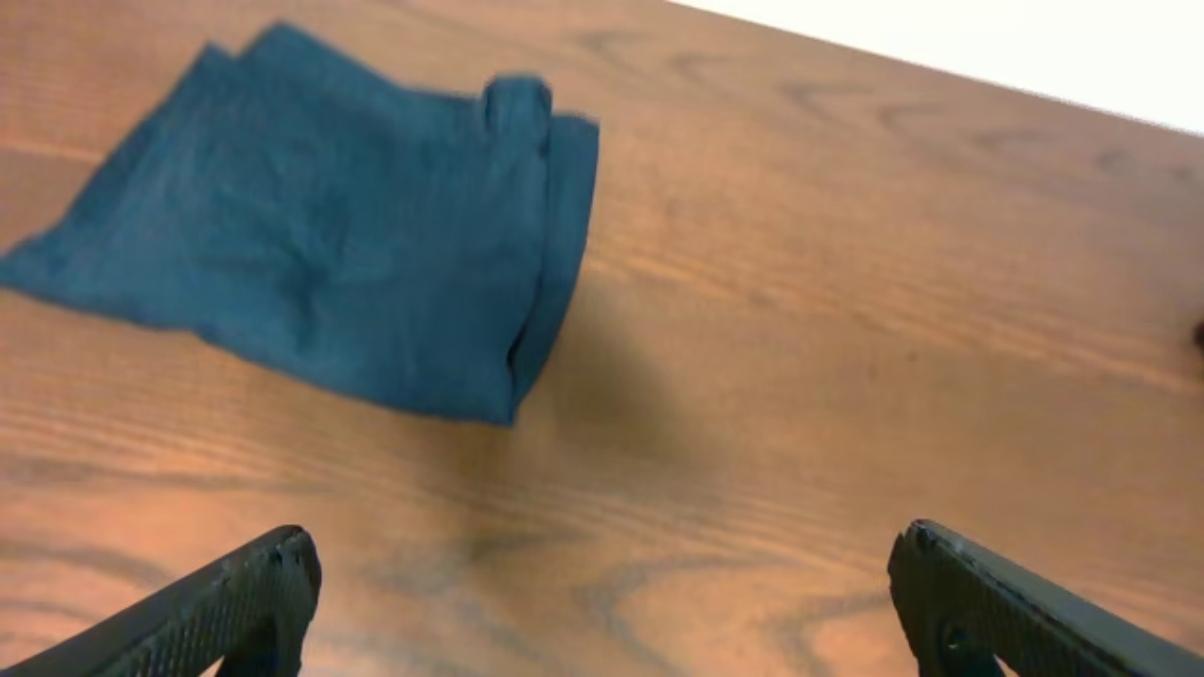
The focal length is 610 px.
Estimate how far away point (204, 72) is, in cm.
42.7
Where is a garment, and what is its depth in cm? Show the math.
Pixel: (332, 217)
Edge pixels: (118, 146), (577, 273)
Apparent size = sqrt((577 - 118)^2 + (273 - 146)^2) = 476 px
Physical size: about 32.0 cm
Distance from the camera = focal length * physical size / apparent size = 610 * 32.0 / 476 = 41.0 cm
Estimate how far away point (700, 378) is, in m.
0.412
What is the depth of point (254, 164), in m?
0.375
